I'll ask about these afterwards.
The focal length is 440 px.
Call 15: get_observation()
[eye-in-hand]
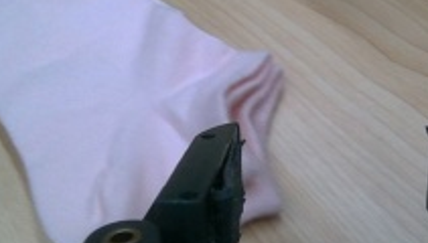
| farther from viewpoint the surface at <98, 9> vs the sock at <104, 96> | The surface at <98, 9> |
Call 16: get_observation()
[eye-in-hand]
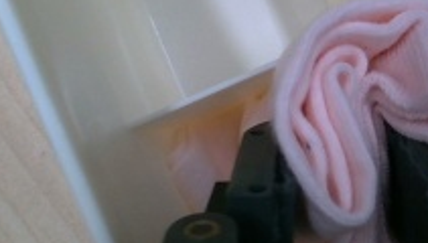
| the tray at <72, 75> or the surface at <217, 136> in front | The tray at <72, 75> |
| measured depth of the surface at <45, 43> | 79 millimeters |
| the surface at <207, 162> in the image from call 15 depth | 85 millimeters |
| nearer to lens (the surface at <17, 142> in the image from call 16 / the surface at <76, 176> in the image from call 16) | The surface at <76, 176> in the image from call 16 |
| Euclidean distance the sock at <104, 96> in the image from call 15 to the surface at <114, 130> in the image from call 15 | 18 millimeters |
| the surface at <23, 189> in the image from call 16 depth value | 154 millimeters |
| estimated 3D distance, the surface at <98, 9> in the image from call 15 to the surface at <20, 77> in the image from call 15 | 46 millimeters |
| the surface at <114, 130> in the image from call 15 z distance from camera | 175 millimeters |
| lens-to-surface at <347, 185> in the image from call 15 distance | 150 millimeters |
